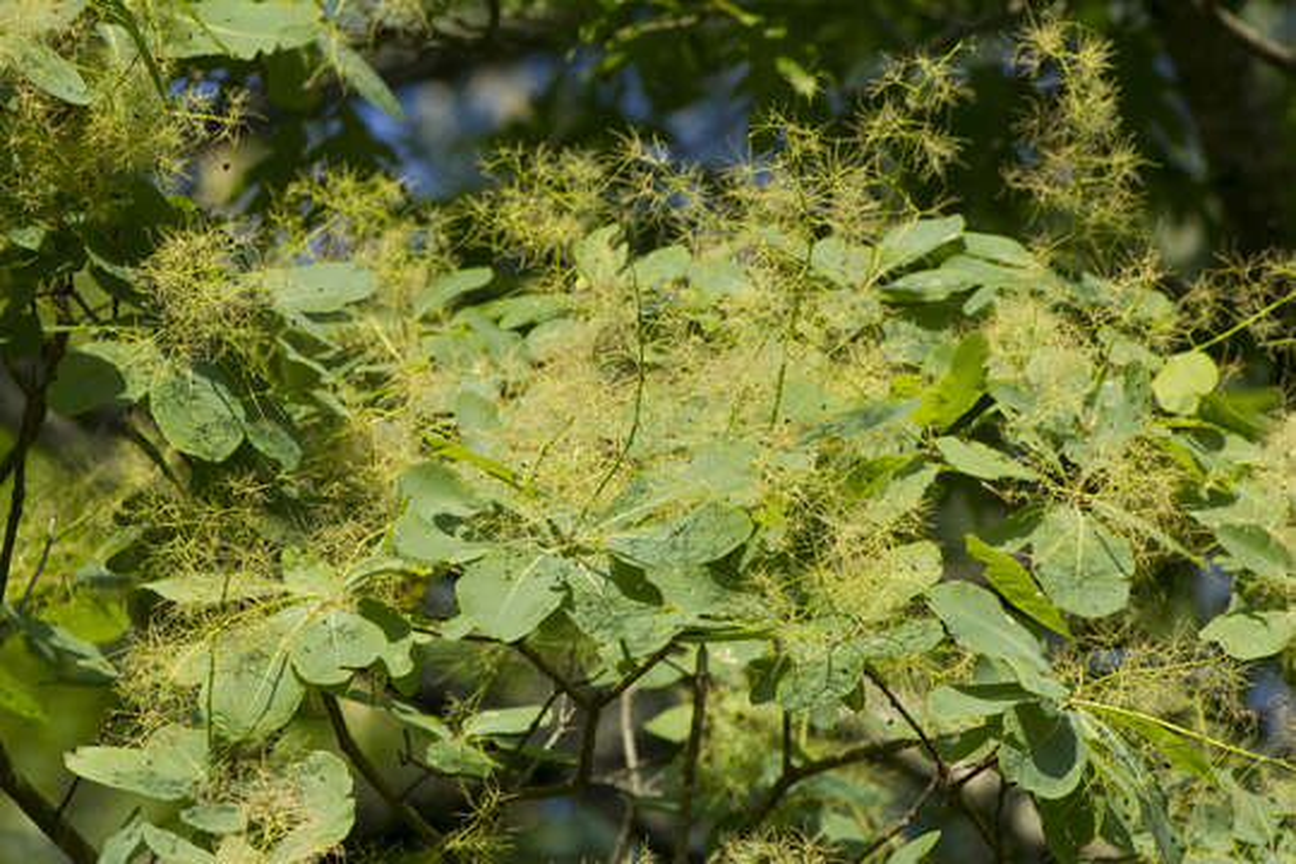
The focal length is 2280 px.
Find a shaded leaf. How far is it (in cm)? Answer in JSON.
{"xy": [1016, 584], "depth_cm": 91.3}
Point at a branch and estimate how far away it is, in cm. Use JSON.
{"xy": [817, 771], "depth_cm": 104.5}
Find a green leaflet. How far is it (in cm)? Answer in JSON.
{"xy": [687, 538], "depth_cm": 89.1}
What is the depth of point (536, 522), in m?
0.901
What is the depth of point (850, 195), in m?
1.052
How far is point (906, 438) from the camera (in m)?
0.995
